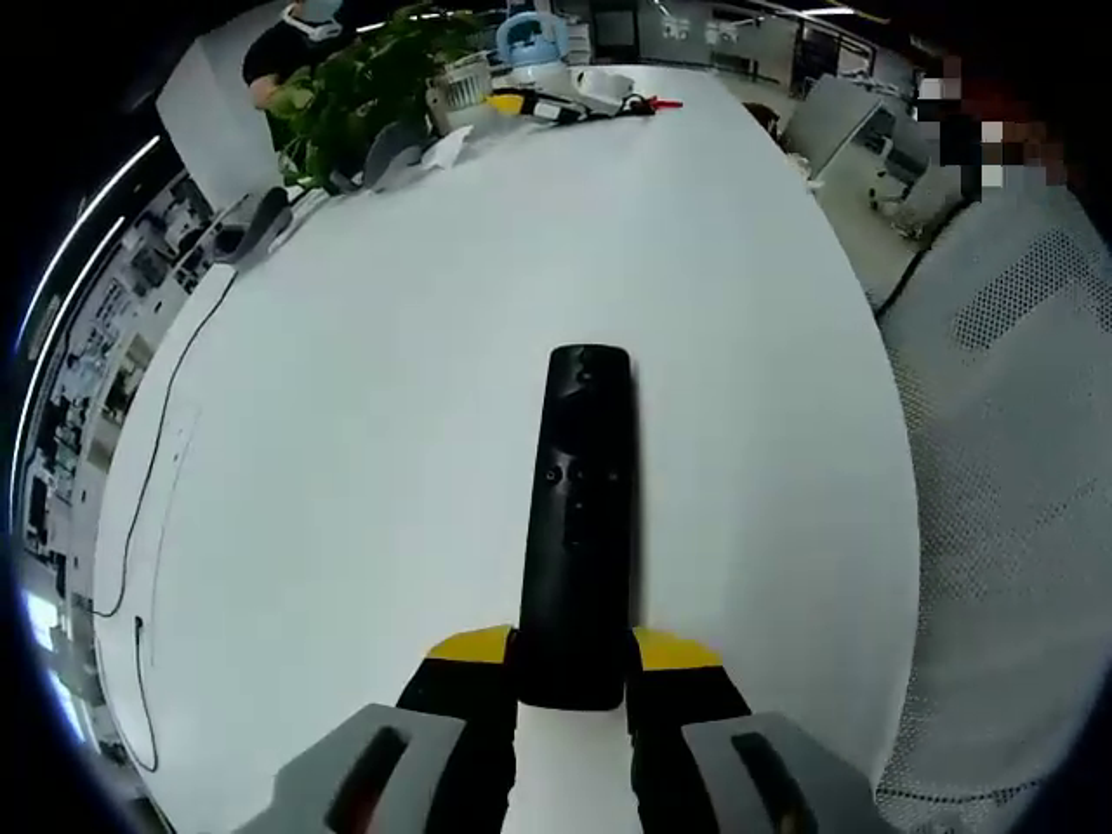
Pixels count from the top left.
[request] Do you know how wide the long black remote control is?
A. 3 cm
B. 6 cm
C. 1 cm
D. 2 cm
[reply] A
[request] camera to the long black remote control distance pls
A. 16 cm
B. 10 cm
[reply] B
